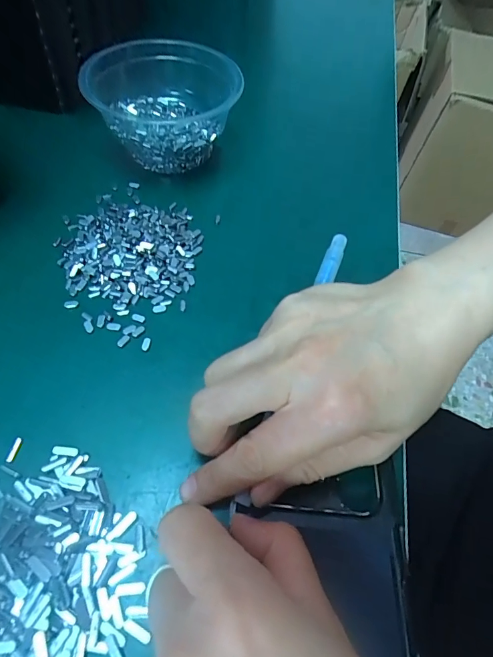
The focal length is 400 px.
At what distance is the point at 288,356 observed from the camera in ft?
0.528

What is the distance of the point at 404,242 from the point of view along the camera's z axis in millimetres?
1325

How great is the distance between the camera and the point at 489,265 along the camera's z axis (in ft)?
0.622

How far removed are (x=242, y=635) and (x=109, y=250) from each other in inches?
8.49

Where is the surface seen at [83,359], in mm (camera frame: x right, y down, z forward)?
(-91, 17, 221)

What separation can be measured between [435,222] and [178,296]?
1311mm

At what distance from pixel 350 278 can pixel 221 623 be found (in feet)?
2.483

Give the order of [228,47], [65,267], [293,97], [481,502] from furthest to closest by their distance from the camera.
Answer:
1. [293,97]
2. [228,47]
3. [481,502]
4. [65,267]

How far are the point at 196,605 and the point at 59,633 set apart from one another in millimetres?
78

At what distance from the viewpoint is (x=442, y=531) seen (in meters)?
0.324

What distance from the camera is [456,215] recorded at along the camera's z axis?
129.5 centimetres

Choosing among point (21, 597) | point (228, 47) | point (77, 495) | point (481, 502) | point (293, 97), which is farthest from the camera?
point (293, 97)

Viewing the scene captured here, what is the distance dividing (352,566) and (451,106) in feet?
3.983

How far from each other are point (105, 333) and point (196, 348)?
0.173ft

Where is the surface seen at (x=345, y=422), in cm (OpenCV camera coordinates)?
(3.7, 3.5, 14.8)

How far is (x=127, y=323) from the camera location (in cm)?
23.4

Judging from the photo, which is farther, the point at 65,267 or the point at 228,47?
the point at 228,47

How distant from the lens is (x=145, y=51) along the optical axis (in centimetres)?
30.9

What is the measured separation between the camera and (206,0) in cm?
49.4

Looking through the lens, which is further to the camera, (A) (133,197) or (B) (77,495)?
(A) (133,197)

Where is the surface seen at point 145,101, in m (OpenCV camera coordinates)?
(-0.081, -0.182, 0.318)

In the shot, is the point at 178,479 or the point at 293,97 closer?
the point at 178,479

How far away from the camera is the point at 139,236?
256mm
